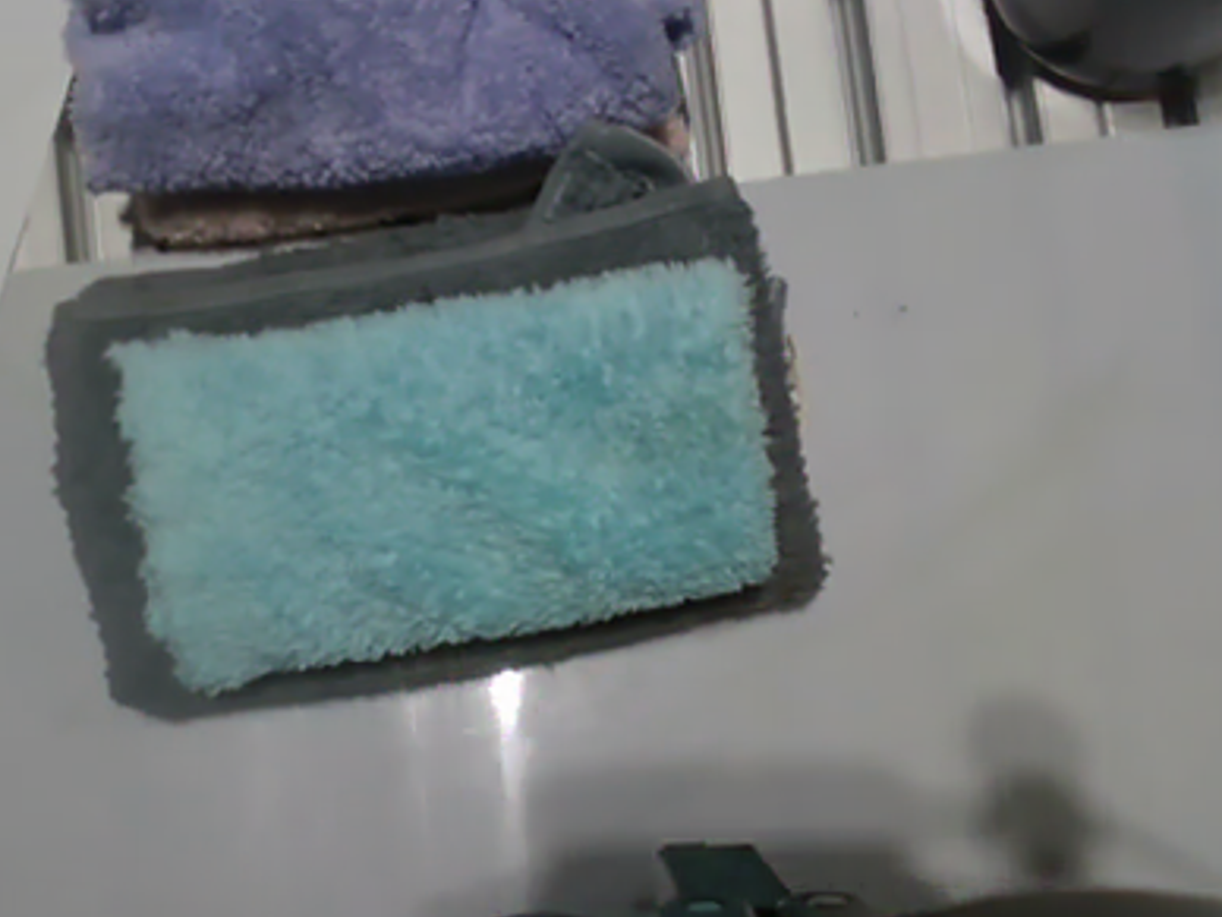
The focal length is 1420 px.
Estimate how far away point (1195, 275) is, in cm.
40.2
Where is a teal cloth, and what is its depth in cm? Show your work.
Pixel: (455, 471)
Edge pixels: (138, 522), (764, 431)
Apparent size = sqrt((764 - 138)^2 + (522 - 431)^2) = 633 px
Actual size: about 14.4 cm
Depth = focal length * actual size / apparent size = 1420 * 14.4 / 633 = 32.3 cm
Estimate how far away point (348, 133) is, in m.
0.362
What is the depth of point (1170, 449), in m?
0.398
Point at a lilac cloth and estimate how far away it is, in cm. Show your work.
Pixel: (266, 86)
Edge pixels: (77, 86), (675, 86)
Apparent size = 675 - 77 = 598 px
Actual size: about 14.8 cm
Depth = focal length * actual size / apparent size = 1420 * 14.8 / 598 = 35.1 cm
